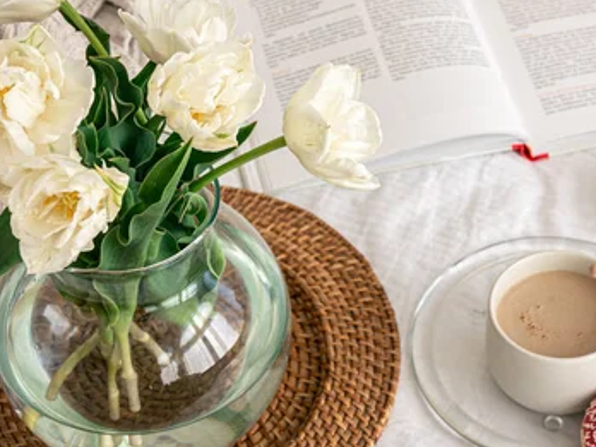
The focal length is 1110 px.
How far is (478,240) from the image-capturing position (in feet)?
2.96

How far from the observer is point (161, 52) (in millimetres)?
546

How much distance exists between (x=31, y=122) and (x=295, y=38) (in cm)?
60

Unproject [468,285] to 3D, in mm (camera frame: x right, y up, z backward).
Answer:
(134, -49, -870)

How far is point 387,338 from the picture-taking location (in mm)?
832

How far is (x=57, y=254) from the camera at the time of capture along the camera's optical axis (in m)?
0.49

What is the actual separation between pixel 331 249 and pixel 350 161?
37 centimetres

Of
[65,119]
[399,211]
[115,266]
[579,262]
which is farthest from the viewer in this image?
[399,211]

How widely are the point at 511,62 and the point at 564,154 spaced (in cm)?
12

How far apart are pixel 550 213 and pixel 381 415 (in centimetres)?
24

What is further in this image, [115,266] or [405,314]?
[405,314]

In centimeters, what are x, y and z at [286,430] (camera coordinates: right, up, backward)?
(-1, -15, -79)

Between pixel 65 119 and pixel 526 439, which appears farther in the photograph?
pixel 526 439

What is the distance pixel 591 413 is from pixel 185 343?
276mm

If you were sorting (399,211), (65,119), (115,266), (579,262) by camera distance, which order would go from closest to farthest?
(65,119) → (115,266) → (579,262) → (399,211)

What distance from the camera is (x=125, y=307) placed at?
24.9 inches

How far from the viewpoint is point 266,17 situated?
3.54 ft

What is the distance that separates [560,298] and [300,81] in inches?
14.2

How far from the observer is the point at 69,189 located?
1.56ft

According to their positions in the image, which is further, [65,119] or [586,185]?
[586,185]

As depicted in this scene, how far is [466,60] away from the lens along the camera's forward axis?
1.00 m

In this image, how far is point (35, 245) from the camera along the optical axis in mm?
487

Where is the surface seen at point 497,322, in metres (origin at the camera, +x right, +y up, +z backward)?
(0.14, -0.07, -0.75)
